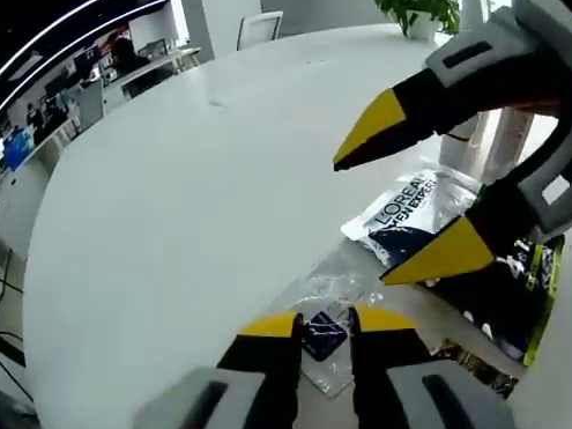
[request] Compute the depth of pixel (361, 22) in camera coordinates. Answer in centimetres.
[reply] The depth is 193.7 centimetres.
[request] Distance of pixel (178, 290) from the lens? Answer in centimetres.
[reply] It's roughly 15.4 centimetres from the lens.
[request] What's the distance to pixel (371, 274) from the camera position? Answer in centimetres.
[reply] Looks like 13.6 centimetres.
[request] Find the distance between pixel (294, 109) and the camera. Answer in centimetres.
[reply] 30.6 centimetres or so.
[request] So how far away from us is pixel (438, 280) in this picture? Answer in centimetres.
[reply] That's 11.8 centimetres.
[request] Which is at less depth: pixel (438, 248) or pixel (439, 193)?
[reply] Pixel (438, 248), I think.
